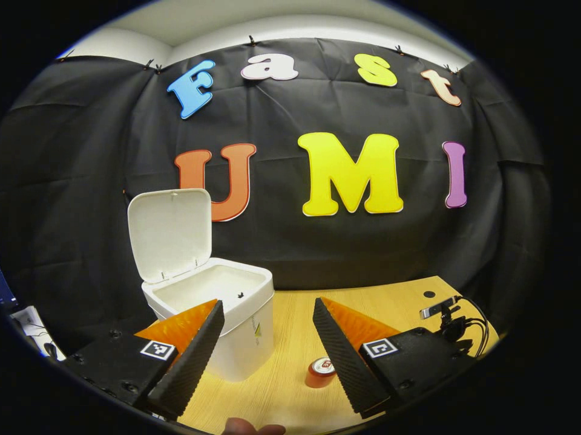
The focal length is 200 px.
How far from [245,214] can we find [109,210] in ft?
1.863

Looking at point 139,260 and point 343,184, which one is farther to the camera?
point 343,184

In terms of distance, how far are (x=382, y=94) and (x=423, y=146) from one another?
27.5 cm

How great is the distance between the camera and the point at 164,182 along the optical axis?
1.977 feet

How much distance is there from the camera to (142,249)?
0.250 m

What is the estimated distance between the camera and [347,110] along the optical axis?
55.7cm

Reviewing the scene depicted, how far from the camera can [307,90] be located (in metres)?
0.561

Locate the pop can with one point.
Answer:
(320, 372)

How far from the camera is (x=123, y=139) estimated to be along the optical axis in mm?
522

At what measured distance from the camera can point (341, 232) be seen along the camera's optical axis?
593mm

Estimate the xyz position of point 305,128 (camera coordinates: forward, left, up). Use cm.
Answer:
(57.1, -5.4, 33.1)

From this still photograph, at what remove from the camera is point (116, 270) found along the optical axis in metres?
0.508

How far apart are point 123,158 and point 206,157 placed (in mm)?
405

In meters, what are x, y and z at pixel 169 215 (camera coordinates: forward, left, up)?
(0.297, 0.216, 0.006)

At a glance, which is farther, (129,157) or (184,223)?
(129,157)

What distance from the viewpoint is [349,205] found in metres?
0.578

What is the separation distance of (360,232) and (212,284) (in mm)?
464

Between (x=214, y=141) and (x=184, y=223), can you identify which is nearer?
(x=184, y=223)
